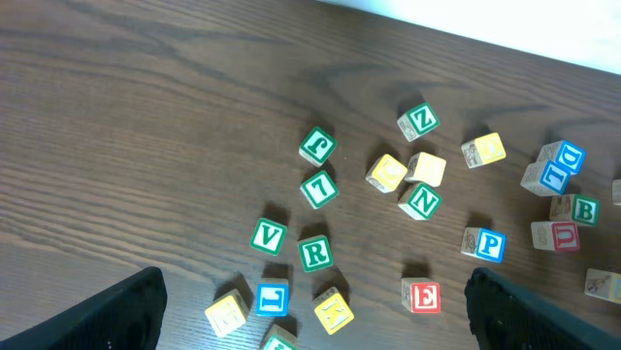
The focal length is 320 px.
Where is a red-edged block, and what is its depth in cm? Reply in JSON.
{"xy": [419, 288], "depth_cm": 32.1}
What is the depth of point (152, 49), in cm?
36.8
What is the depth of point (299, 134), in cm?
36.6
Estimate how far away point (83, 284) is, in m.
0.326
